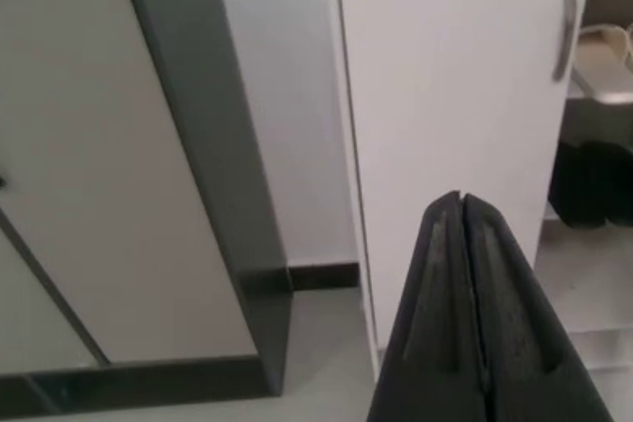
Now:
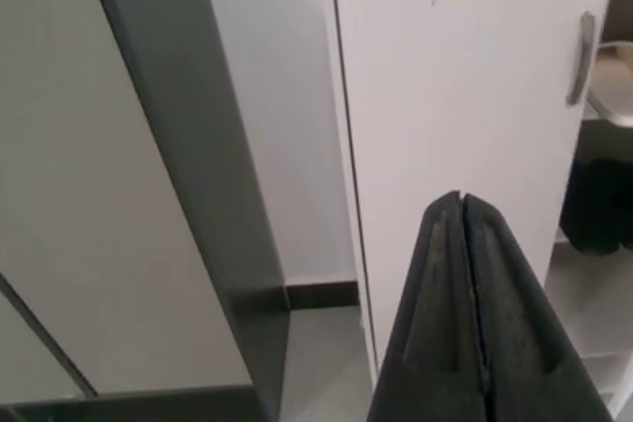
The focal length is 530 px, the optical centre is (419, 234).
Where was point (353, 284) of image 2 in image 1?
[354, 265]
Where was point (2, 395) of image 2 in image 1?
[21, 364]
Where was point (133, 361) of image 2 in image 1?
[145, 331]
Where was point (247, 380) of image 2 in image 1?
[253, 351]
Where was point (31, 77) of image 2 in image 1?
[58, 53]
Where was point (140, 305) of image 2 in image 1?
[153, 275]
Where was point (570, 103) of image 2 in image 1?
[555, 79]
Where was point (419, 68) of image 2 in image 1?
[415, 46]
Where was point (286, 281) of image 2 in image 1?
[289, 262]
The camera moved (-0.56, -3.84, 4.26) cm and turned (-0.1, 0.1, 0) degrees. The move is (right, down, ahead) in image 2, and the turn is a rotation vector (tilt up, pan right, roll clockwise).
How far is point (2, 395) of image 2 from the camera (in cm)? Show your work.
In image 1: (21, 364)
Lens distortion: small
Without the rotation = (21, 364) rotated by (0.1, -0.1, 0) degrees = (20, 363)
Disparity in y = 363 − 395 = -32 px
Pixels from centre = 363 − 234 = 129 px
Depth = (focal length × move down − pixels from centre × move ahead) ÷ disparity = (530 × (-3.84) − 129 × 4.26) ÷ (-32) = (-2035.2 − 549.54) ÷ (-32) = -2584.74 ÷ (-32) = 80.8 cm
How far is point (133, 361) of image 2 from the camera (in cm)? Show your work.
In image 1: (145, 331)
Lens distortion: small
Without the rotation = (145, 331) rotated by (0.1, -0.1, 0) degrees = (144, 330)
Disparity in y = 330 − 361 = -31 px
Pixels from centre = 330 − 234 = 96 px
Depth = (focal length × move down − pixels from centre × move ahead) ÷ disparity = (530 × (-3.84) − 96 × 4.26) ÷ (-31) = (-2035.2 − 408.96) ÷ (-31) = -2444.16 ÷ (-31) = 78.8 cm
